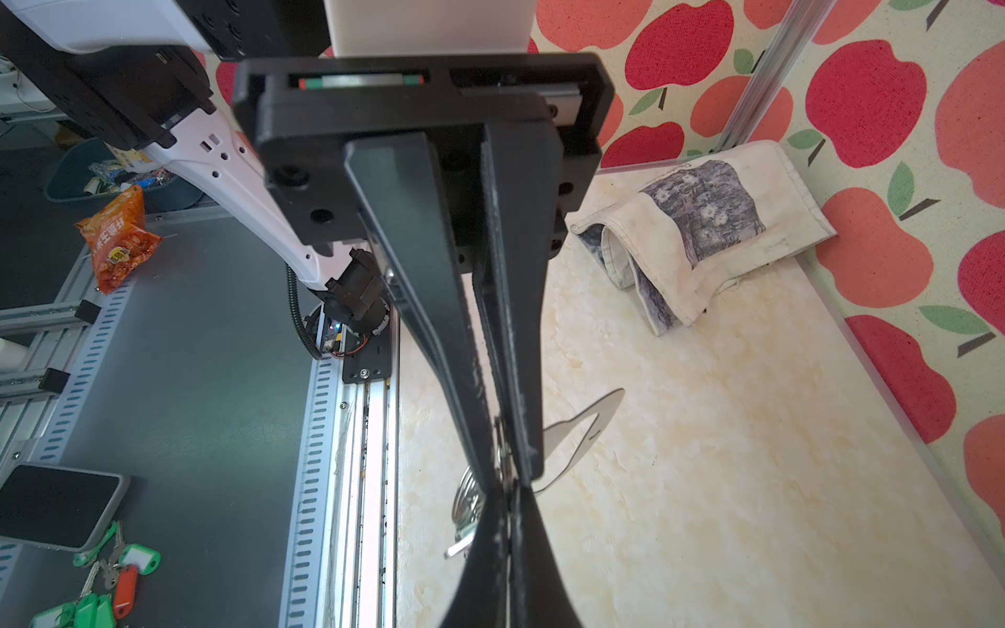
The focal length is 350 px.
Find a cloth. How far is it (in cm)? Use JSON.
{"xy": [724, 212], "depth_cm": 57.8}
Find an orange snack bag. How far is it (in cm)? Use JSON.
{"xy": [123, 245], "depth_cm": 60.3}
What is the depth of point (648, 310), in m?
0.55
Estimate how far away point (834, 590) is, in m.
0.41
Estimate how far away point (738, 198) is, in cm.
58.2
